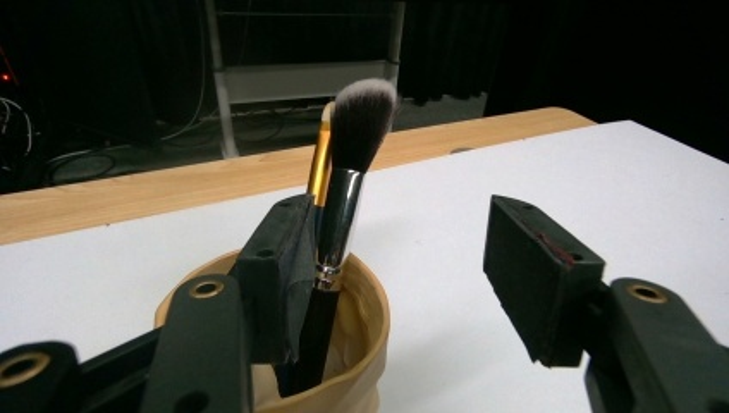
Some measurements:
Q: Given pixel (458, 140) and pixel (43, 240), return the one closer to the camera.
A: Looks like pixel (43, 240).
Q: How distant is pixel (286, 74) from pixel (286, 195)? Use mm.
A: 1360 mm or so.
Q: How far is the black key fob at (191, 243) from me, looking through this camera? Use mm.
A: This image doesn't seem to have a black key fob in it.
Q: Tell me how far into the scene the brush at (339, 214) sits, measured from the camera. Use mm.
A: I'd estimate 130 mm.
